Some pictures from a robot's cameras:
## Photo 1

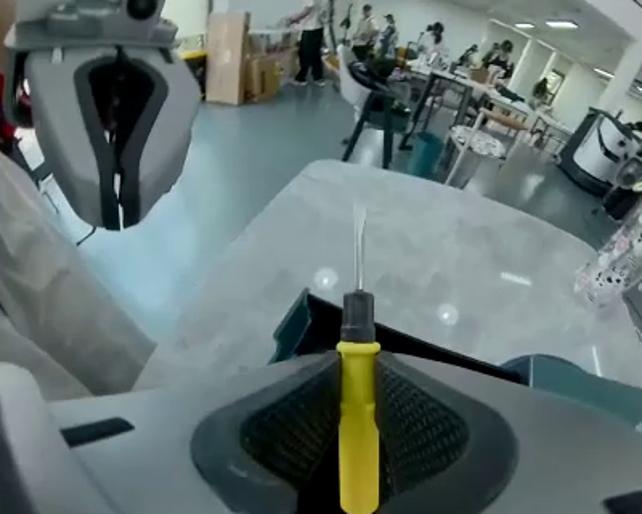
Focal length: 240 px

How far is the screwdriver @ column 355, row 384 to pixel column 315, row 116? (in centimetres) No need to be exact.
254 centimetres
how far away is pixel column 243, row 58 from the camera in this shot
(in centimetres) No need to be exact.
193 centimetres
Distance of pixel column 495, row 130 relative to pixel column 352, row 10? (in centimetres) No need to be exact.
294 centimetres
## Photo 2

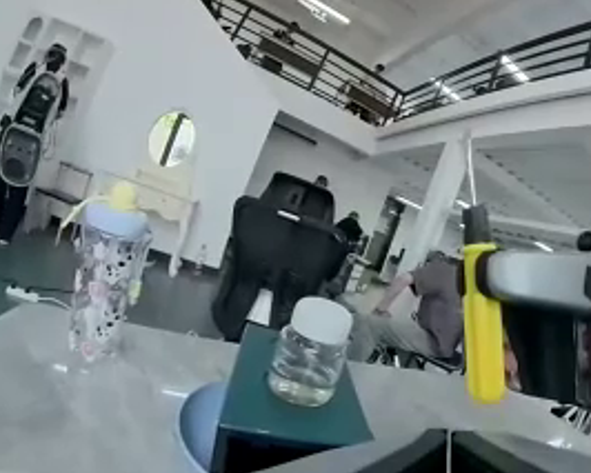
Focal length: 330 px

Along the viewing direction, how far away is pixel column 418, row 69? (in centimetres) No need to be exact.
509 centimetres
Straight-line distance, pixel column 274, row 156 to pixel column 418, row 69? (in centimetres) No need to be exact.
275 centimetres
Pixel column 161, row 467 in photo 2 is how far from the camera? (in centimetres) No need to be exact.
32 centimetres
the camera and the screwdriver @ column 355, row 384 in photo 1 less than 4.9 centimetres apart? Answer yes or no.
no
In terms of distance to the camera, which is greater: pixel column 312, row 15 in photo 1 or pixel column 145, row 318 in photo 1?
pixel column 312, row 15 in photo 1
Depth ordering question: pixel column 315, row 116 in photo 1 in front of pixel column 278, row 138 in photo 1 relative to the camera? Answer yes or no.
no
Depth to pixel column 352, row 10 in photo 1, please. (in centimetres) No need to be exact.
257 centimetres
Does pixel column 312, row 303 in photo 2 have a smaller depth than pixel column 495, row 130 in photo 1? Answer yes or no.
yes
